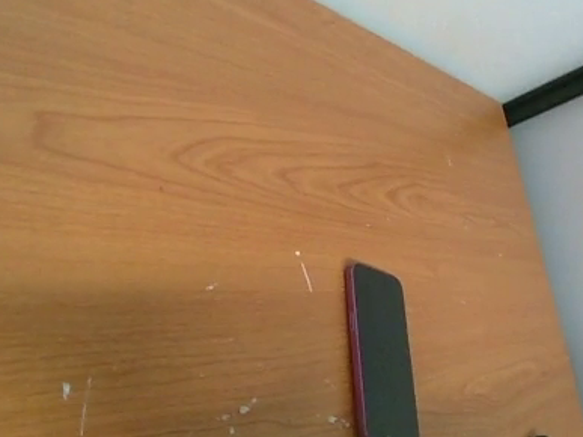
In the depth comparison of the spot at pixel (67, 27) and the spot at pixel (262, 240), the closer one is the spot at pixel (67, 27).
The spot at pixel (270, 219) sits 43.7 cm from the camera.
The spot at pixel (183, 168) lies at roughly 39.3 cm from the camera.
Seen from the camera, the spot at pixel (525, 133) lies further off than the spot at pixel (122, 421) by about 58.7 cm.
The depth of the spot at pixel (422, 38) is 68.5 cm.
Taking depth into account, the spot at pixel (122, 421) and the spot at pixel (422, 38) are 54.6 cm apart.
